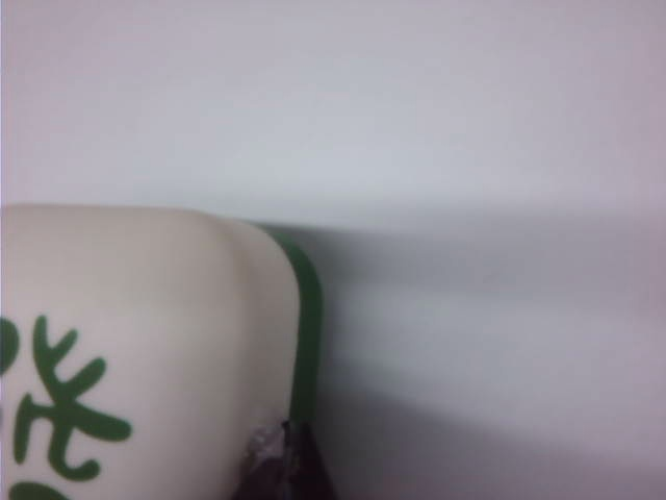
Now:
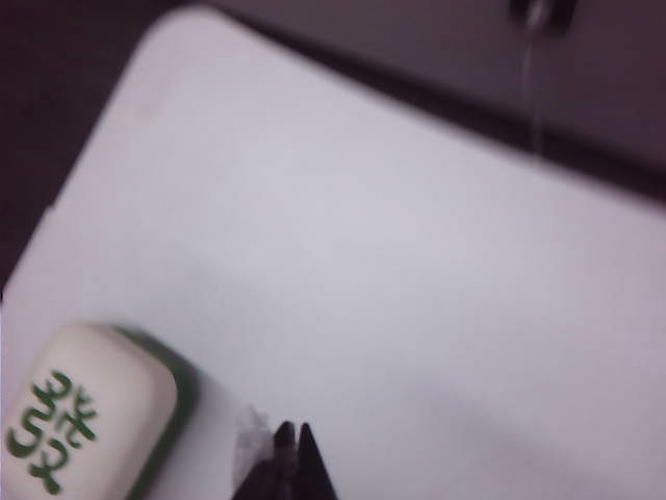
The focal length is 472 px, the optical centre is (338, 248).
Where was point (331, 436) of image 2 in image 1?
out of view
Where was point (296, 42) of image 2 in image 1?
out of view
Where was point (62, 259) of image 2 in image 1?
out of view
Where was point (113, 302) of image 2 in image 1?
out of view
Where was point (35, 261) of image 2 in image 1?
out of view
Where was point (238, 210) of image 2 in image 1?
out of view
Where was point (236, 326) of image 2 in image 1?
out of view
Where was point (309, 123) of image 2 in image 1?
out of view
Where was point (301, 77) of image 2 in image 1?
out of view
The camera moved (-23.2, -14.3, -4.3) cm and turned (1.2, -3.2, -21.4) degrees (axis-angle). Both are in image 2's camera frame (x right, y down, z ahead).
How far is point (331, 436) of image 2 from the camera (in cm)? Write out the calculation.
Same point in image 1: out of view, so can't triangulate
Depth ≈ 28.8 cm
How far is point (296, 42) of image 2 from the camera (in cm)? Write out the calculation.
Same point in image 1: out of view, so can't triangulate
Depth ≈ 34.8 cm
